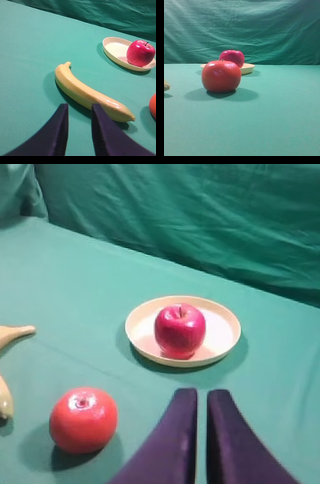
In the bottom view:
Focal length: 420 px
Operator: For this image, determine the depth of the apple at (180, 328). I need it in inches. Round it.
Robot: Its depth is about 24 in.
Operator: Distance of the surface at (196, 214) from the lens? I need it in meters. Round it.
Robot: The camera is 0.88 m from the surface at (196, 214).
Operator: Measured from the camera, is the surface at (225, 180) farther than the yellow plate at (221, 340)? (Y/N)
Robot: Y
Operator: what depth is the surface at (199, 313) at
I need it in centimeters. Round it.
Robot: I'd estimate 63 cm.
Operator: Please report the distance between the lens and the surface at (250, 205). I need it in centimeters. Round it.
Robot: About 80 cm.
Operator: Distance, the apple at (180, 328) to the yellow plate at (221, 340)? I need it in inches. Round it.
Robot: Around 4 in, point to point.
